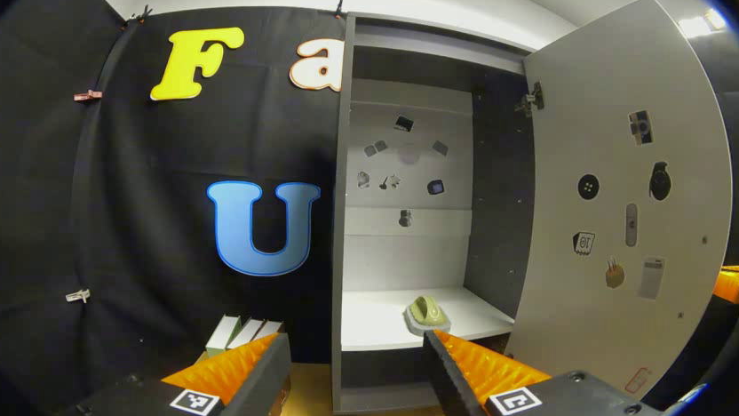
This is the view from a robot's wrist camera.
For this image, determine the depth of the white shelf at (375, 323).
~516 millimeters

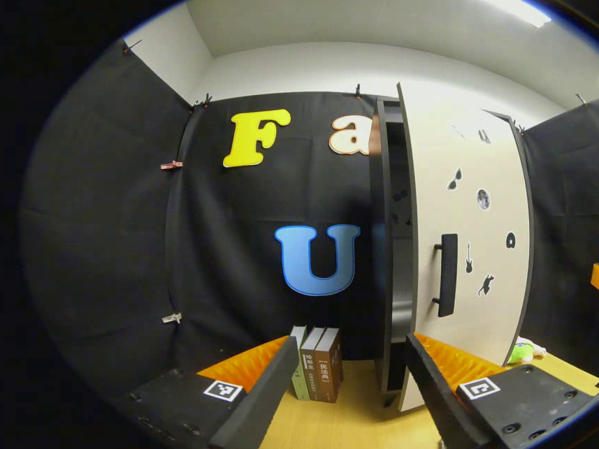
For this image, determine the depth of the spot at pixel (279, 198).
~886 millimeters

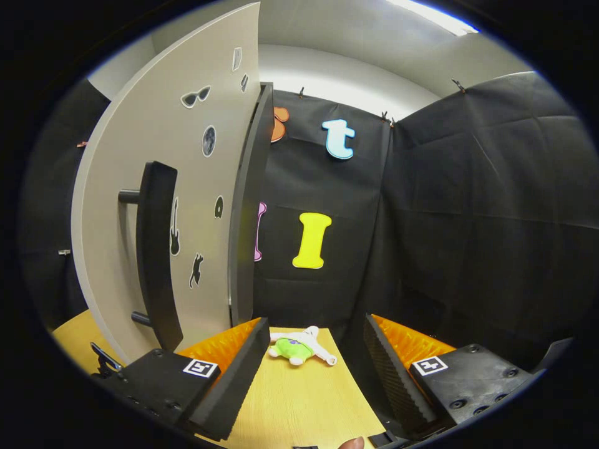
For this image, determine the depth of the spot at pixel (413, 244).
~773 millimeters

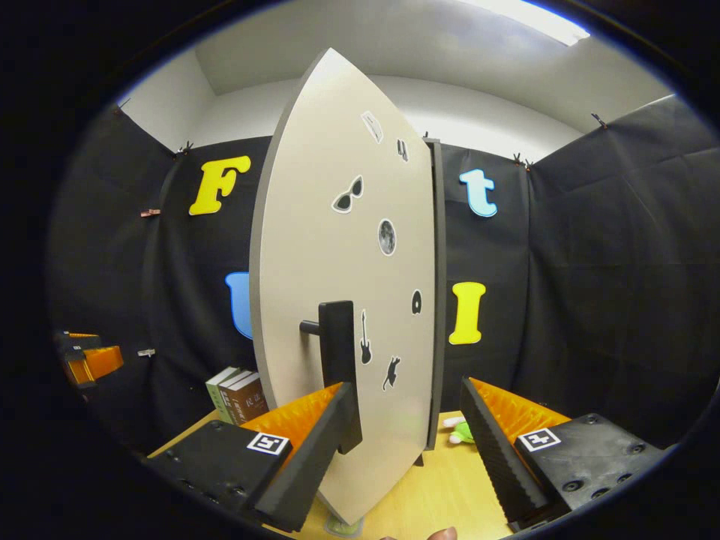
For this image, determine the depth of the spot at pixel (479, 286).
~952 millimeters

